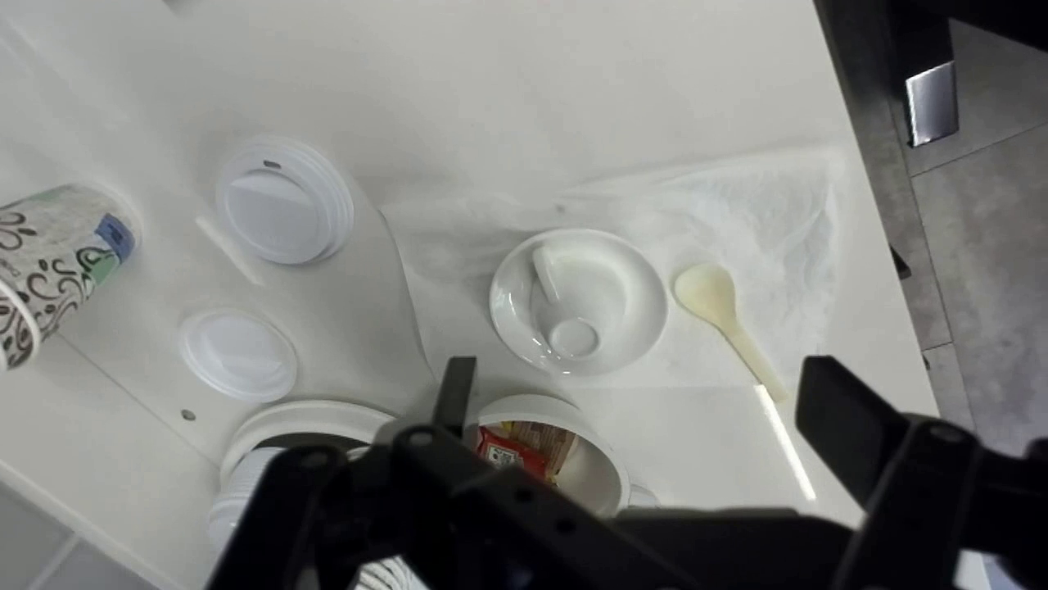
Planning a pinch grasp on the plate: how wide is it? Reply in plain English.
11.9 centimeters, roughly.
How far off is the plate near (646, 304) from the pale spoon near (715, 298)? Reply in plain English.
The distance is about 4.5 centimeters.
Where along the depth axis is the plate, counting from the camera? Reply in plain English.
Depth: 39.7 centimeters.
